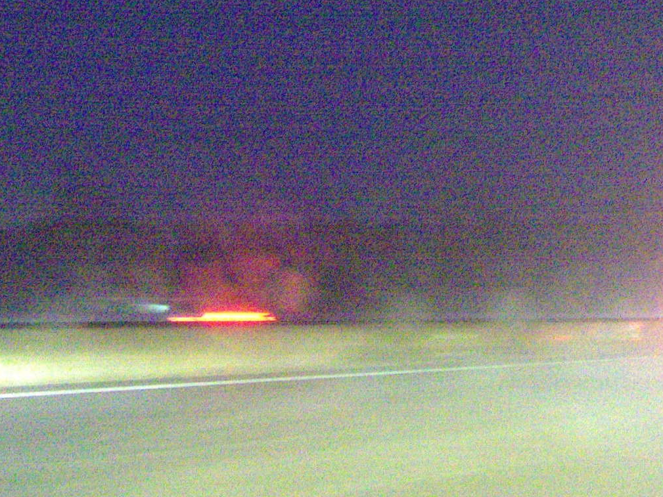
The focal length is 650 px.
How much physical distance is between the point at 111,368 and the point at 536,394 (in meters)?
6.39

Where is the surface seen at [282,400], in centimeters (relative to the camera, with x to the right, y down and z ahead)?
(-65, 197, 863)

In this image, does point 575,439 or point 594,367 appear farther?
point 594,367

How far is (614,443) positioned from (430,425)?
190 centimetres

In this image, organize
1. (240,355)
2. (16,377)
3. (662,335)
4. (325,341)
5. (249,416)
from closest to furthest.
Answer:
(249,416), (16,377), (240,355), (325,341), (662,335)

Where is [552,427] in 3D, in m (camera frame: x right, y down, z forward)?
(2.47, 1.92, 7.04)

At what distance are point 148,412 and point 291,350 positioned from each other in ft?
14.1

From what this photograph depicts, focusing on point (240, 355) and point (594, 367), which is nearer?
point (240, 355)

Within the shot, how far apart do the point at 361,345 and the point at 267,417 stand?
5.28 metres

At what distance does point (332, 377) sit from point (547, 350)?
659 centimetres

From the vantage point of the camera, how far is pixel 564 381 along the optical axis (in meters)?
10.6

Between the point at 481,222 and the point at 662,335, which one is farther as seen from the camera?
the point at 481,222

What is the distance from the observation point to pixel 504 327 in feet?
47.3

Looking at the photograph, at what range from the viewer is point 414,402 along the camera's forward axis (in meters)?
8.45

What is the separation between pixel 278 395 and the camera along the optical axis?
8.76m

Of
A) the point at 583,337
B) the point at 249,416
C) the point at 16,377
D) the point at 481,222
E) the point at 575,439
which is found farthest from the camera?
the point at 481,222

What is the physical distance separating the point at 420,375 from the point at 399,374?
1.31 feet

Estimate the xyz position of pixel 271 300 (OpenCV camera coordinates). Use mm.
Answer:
(-1629, 1379, 17730)

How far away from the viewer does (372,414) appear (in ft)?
24.7

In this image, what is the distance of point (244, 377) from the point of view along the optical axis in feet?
34.9

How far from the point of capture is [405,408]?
8.03 meters

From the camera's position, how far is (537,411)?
7.86 metres

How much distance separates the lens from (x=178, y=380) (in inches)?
400
